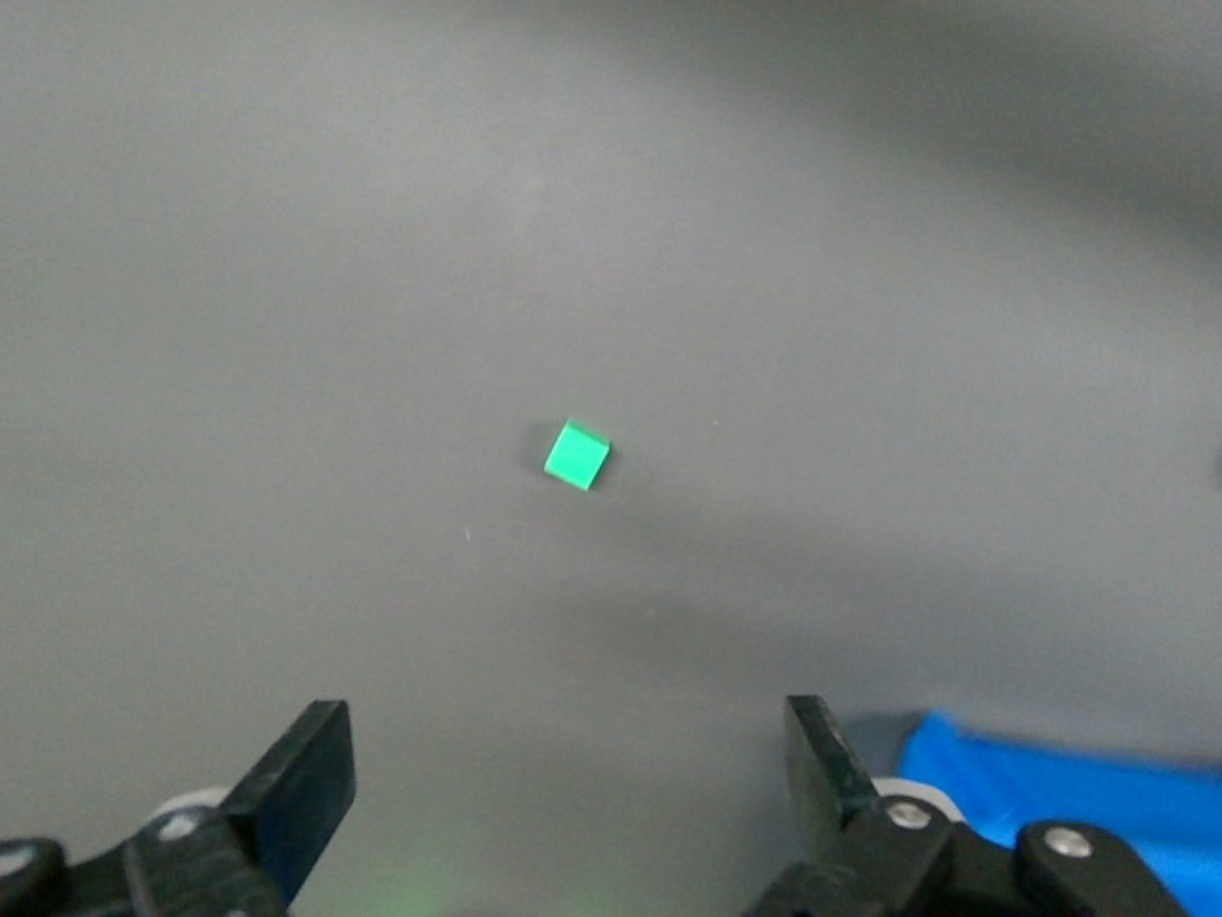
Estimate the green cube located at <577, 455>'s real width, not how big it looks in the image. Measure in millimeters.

39 millimeters

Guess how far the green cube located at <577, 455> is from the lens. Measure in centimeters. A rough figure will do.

57 centimeters

